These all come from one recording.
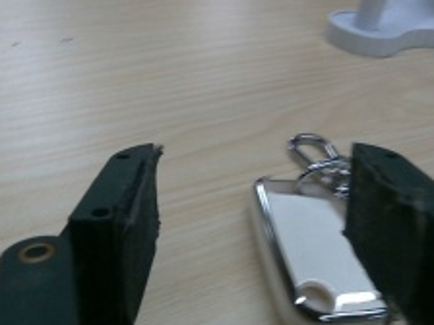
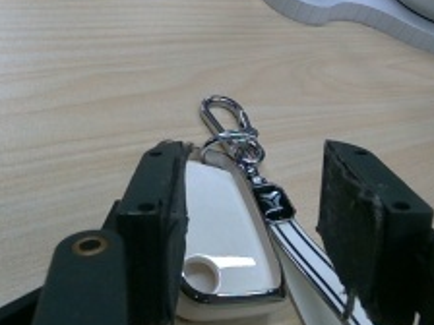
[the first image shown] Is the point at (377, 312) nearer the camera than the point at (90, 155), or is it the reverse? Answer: The point at (377, 312).
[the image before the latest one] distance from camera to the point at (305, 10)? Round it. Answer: 17 inches.
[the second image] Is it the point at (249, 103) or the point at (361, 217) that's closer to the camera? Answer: The point at (361, 217).
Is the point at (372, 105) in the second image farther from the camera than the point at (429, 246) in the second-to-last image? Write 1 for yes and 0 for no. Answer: 1
